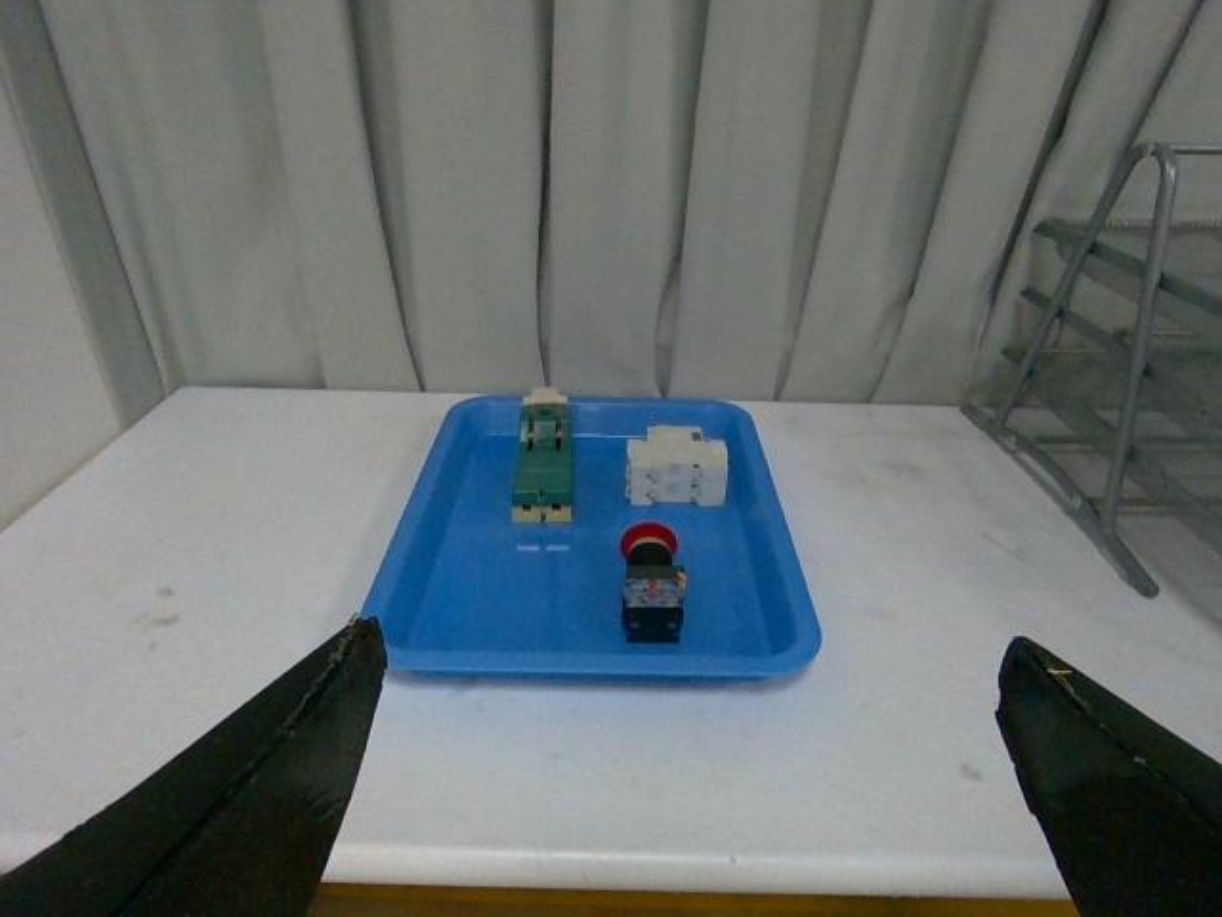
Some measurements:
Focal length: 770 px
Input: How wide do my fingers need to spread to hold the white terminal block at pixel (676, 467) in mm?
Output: 75
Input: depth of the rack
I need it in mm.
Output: 486
